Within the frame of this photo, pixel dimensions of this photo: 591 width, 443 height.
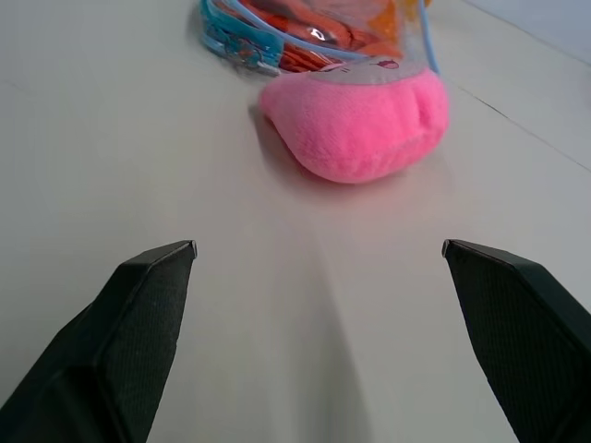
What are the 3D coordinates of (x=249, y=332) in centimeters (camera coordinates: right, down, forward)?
(-1.6, 4.2, 13.7)

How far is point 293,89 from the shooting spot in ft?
0.638

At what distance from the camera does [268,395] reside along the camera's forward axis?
12.4 cm

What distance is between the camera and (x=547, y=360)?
62mm

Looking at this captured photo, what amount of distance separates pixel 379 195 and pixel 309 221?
55 millimetres

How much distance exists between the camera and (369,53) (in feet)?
0.935

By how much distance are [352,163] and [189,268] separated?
109 millimetres

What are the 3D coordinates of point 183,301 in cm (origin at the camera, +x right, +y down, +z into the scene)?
(-2.8, 2.1, 9.3)

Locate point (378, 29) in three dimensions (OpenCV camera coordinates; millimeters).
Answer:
(77, -172, 324)

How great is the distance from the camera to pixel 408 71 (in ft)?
0.623

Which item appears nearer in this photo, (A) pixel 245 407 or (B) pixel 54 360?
(B) pixel 54 360

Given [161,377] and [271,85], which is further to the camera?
[271,85]

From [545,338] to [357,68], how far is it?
6.22 inches

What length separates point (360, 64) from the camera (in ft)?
0.622

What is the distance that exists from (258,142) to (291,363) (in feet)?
0.446

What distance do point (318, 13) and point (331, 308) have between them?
0.246 meters

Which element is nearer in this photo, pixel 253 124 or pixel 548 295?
pixel 548 295

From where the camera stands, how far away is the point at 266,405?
0.121m

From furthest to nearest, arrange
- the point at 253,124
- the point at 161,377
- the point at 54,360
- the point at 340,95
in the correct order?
the point at 253,124 > the point at 340,95 > the point at 161,377 > the point at 54,360

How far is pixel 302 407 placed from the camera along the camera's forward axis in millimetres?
125

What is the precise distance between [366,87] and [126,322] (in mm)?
157

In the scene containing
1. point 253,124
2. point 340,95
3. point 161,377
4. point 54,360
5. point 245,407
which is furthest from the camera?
point 253,124

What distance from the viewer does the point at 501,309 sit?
7.5 cm
